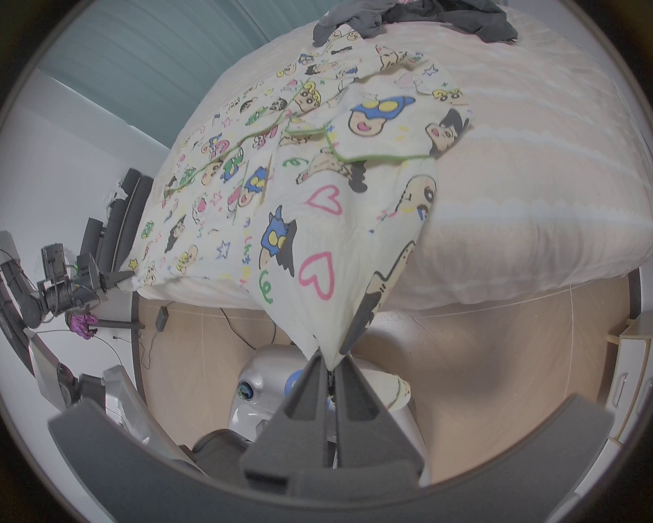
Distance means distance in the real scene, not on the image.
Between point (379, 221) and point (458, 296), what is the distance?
0.104 metres

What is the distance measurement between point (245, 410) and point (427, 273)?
350 millimetres

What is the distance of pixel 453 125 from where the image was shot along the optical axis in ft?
0.327

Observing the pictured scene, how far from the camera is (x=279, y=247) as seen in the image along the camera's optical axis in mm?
119

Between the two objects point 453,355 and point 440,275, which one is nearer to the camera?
point 440,275

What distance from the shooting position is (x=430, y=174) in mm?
104

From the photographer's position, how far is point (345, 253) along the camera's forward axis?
9.7 cm

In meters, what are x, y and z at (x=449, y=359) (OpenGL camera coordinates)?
(0.400, -0.316, -0.454)

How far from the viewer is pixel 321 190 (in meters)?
0.118

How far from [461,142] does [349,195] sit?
107mm

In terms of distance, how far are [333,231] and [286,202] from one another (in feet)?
0.164

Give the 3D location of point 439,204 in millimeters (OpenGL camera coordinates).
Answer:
(81, 41, -109)

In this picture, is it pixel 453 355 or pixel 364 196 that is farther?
pixel 453 355

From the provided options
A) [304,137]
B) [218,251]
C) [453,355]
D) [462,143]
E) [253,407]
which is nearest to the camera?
[462,143]

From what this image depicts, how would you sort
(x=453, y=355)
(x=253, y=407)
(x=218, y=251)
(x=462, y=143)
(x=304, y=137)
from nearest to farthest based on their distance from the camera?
(x=462, y=143) → (x=304, y=137) → (x=218, y=251) → (x=253, y=407) → (x=453, y=355)

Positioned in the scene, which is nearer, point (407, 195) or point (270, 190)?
point (407, 195)

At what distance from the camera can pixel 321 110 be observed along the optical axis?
169 millimetres

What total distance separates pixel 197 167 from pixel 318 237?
32.9 centimetres

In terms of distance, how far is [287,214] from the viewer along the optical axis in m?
0.121

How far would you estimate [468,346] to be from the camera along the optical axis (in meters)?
0.442

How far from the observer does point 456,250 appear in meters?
0.110

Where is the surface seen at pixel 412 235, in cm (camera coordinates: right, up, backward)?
(5.1, 1.6, -9.7)

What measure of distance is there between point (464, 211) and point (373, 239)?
7.3cm
